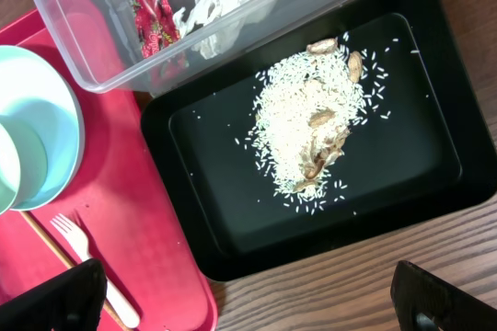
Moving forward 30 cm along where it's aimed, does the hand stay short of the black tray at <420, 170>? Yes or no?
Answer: No.
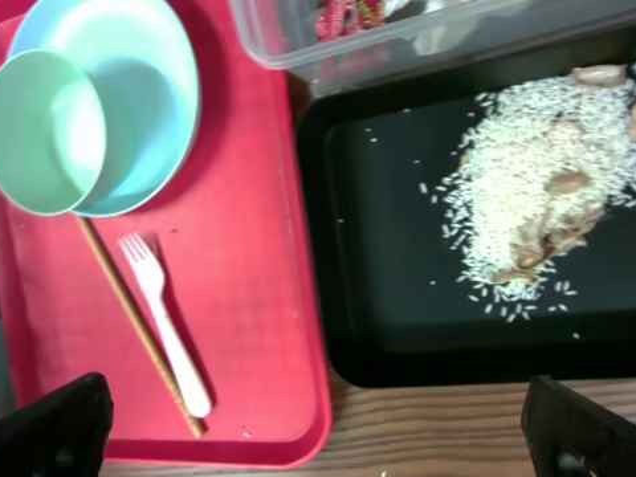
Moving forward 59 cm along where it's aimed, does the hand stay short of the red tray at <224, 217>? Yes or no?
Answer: No.
